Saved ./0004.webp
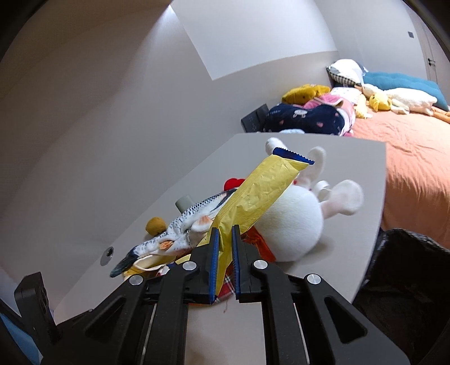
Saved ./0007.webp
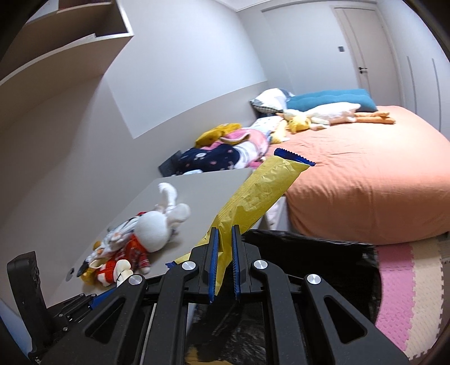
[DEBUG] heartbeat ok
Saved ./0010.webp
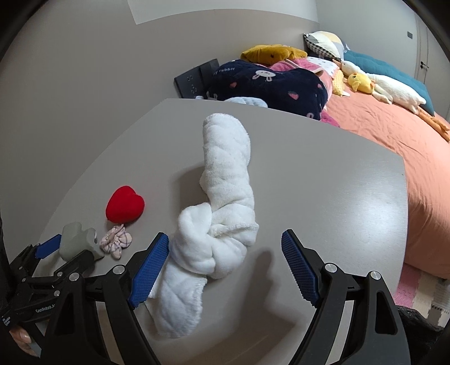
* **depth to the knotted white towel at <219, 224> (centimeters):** 11
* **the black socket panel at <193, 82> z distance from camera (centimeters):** 40
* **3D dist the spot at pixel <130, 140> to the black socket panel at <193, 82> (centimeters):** 25
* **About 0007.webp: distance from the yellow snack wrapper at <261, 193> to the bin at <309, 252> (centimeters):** 26
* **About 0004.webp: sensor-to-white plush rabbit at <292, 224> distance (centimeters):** 15
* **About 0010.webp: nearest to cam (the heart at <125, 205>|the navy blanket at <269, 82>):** heart
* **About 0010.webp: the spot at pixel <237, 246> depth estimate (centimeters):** 11
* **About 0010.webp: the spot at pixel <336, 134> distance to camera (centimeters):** 18
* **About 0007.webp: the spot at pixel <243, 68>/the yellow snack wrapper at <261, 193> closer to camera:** yellow snack wrapper at <261, 193>
